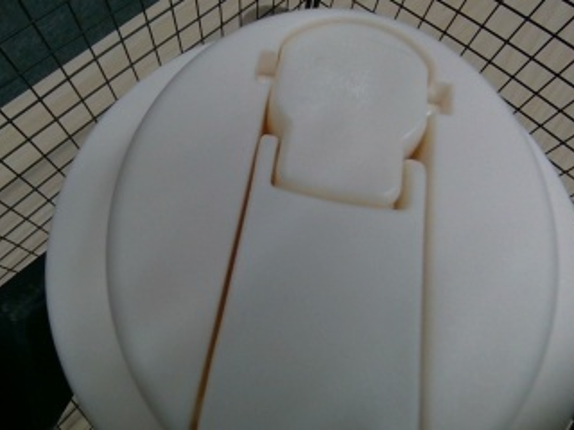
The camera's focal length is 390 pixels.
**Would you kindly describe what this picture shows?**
The picture shows a close view of a round, off-white plastic lid with a flap set into it, surrounded by a dark wire grid.

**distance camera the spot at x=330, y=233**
approx. 0.060 m

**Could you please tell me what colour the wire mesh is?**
Black or dark

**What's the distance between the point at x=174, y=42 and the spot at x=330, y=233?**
approx. 0.290 m

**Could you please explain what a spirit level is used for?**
A spirit level is used to check whether a surface is perfectly horizontal or vertical.

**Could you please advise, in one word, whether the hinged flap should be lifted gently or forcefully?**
Gently

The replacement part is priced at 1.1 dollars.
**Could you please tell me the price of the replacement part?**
1.1 dollars

